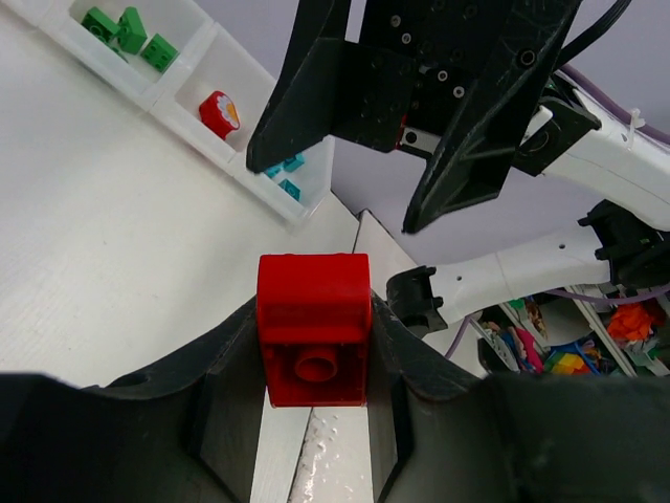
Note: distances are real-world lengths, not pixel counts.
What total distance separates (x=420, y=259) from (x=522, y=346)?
5.750ft

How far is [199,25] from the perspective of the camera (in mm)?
539

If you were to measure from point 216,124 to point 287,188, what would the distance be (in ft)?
0.43

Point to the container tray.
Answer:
[241,168]

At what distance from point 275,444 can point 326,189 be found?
1.107 ft

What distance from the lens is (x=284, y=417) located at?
0.44m

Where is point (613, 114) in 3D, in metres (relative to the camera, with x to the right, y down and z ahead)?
(0.224, -0.113, 0.320)

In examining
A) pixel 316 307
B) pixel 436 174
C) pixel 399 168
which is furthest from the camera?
pixel 399 168

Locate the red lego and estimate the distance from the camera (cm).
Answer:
[314, 299], 11.0 cm

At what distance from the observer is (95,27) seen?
17.90 inches

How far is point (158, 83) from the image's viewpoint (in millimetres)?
448

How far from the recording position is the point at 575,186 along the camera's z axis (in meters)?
0.72

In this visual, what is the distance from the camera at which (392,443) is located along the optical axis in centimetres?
7.7

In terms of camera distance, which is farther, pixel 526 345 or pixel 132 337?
pixel 526 345

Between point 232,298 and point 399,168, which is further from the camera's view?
point 399,168

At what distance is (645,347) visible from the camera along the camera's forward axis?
2499 millimetres

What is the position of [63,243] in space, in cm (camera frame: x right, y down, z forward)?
(-23.0, -1.2, 34.7)

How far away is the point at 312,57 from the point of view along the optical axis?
0.17 meters

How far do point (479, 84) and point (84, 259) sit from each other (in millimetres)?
346
